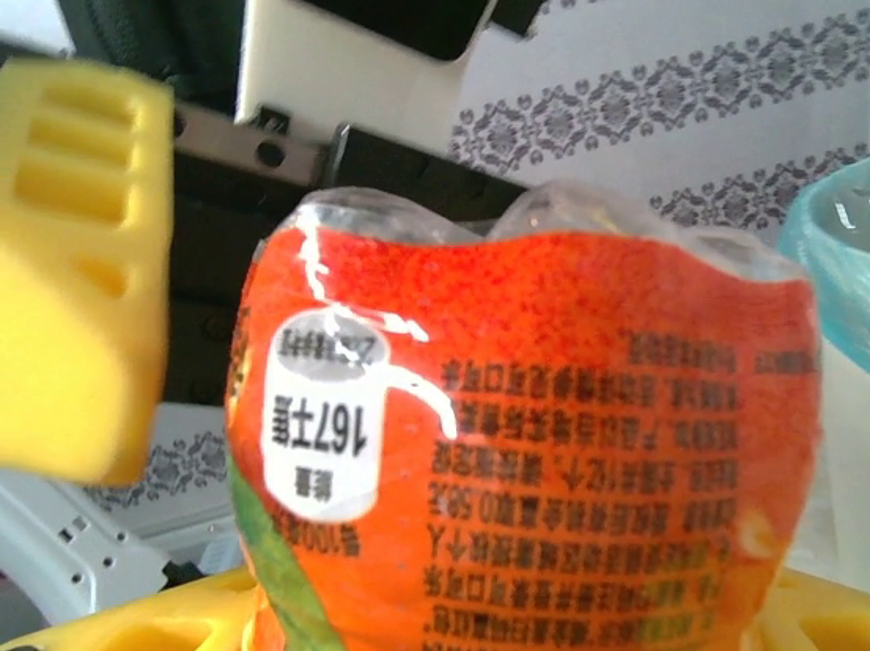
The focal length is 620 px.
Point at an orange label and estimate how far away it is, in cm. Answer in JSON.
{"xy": [575, 428], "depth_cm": 5.4}
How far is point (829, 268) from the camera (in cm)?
30.3
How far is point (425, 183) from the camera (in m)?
0.143
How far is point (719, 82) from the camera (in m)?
0.634
